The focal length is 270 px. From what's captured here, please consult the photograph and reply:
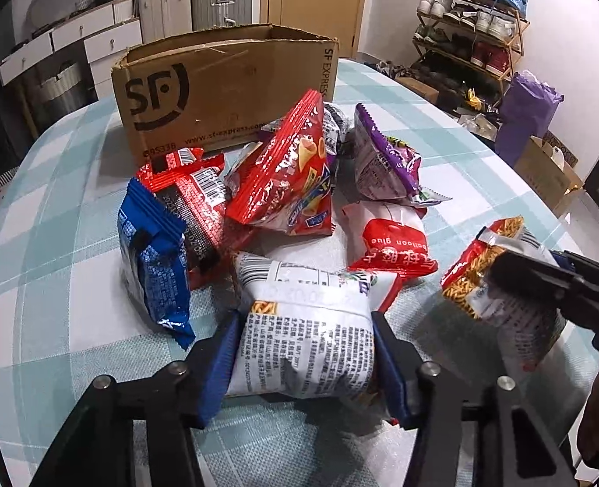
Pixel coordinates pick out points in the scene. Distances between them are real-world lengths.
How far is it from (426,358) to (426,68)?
5.920 feet

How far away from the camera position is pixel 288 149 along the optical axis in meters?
0.120

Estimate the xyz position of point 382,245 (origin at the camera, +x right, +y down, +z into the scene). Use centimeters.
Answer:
(4.9, 0.1, 15.3)

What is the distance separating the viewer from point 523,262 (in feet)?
0.322

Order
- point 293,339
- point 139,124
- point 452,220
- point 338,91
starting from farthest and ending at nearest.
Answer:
point 338,91, point 452,220, point 139,124, point 293,339

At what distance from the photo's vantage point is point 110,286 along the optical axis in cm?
15.1

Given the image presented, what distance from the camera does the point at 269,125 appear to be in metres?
0.227

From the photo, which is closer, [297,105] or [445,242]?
[297,105]

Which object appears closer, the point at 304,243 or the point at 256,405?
the point at 256,405

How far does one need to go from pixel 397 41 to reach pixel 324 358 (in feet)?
8.051

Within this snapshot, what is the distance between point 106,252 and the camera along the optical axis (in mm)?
167

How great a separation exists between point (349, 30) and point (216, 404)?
8.927 ft

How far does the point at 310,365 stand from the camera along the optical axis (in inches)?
3.58

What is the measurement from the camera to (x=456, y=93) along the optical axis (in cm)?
117.4

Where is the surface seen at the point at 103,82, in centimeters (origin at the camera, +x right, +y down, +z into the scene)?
(-115.9, -95.1, 105.7)

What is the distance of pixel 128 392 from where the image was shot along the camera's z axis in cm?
6.1

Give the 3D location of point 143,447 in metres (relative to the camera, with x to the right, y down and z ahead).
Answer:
(-0.083, 0.107, 0.093)

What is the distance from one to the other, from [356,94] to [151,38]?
146.1 cm

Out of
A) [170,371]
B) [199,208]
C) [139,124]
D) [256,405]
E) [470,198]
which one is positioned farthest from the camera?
[470,198]

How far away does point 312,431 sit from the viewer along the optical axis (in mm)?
112

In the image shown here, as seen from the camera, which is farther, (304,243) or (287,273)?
(304,243)

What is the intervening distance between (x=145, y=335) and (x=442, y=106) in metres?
1.757

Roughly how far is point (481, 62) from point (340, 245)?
1557mm
